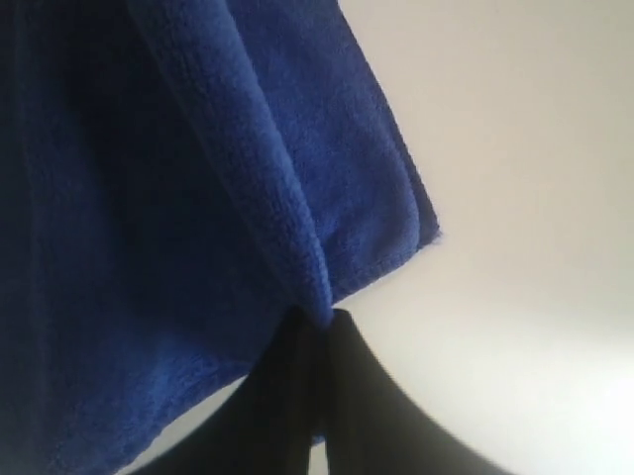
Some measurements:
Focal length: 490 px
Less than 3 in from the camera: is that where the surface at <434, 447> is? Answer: Yep
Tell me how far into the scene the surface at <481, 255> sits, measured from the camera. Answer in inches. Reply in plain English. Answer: 8.9 in or so.
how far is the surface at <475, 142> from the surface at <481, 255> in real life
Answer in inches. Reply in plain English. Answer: Straight line: 2.1 in.
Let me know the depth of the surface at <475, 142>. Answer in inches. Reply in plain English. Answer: Somewhere near 9.0 in.
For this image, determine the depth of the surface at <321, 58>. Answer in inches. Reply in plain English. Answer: The surface at <321, 58> sits about 7.8 in away.
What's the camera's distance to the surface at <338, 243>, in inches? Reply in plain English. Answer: Somewhere near 7.6 in.
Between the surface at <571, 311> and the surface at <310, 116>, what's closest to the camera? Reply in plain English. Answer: Looks like the surface at <310, 116>.
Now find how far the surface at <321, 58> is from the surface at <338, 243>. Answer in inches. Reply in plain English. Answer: Around 3.0 in.
